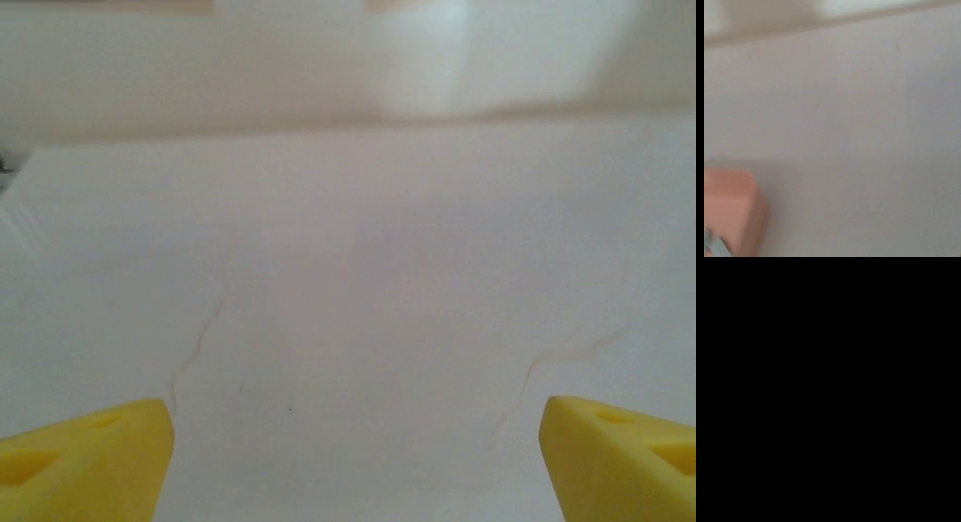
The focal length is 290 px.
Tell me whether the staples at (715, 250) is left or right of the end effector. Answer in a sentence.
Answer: To center on the staples at (715, 250), the arm must translate left.
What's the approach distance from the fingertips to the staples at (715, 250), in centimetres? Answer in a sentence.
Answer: The remaining forward travel before the fingers are even with the staples at (715, 250) is 11.8 cm.
